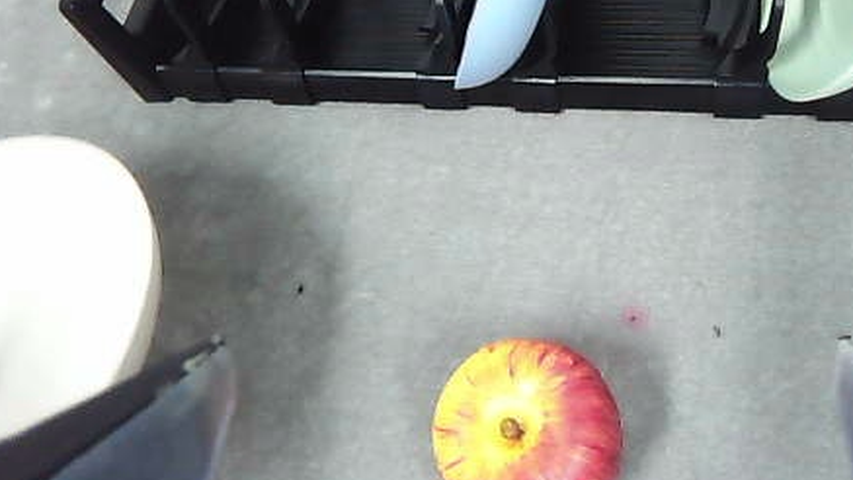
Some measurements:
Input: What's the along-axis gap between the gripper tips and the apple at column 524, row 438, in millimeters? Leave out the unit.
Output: 146
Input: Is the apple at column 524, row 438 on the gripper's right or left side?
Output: left
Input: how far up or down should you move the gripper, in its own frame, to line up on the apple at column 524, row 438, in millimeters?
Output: down: 123
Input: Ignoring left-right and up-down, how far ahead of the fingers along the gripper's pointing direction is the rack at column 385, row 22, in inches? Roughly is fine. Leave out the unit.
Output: 15
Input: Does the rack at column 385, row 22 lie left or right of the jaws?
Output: left
